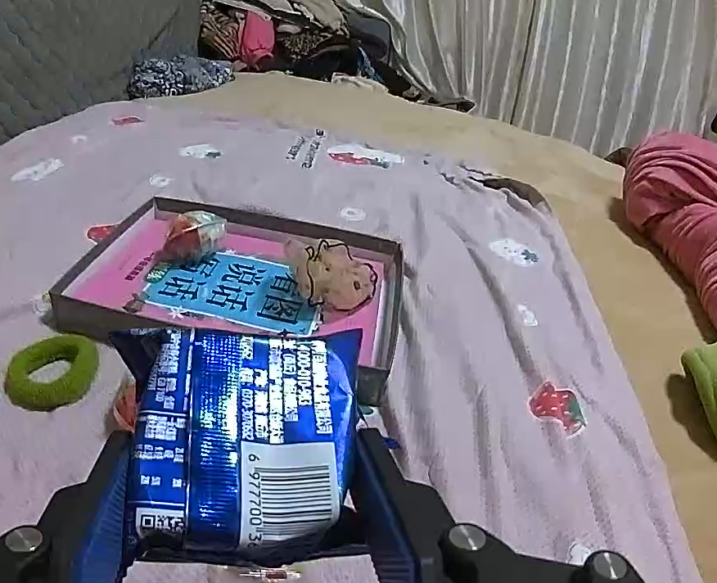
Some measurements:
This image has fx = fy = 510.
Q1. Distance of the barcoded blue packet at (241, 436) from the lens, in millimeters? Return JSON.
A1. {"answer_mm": 106}

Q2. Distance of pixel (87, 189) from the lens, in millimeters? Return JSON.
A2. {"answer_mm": 621}

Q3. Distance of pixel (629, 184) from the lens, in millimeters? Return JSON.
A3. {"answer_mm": 919}

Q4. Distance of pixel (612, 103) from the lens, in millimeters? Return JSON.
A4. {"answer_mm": 2541}

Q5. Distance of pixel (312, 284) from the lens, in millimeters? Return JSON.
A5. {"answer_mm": 480}

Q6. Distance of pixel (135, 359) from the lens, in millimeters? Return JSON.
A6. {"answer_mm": 117}

